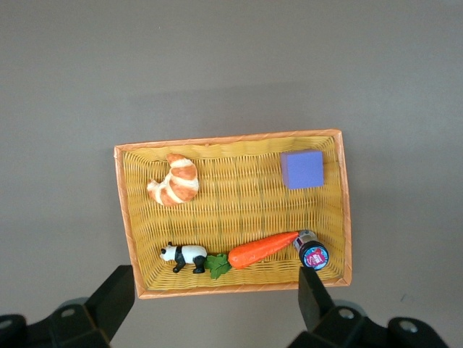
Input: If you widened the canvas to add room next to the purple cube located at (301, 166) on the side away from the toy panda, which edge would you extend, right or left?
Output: right
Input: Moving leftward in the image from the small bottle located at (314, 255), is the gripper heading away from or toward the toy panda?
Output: toward
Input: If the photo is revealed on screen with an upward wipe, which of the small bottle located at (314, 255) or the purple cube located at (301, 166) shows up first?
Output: the small bottle
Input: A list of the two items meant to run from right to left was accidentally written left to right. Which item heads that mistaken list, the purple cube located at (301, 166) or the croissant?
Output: the croissant
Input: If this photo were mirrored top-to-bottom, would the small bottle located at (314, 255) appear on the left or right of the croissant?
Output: right
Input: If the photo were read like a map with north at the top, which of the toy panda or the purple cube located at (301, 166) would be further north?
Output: the purple cube
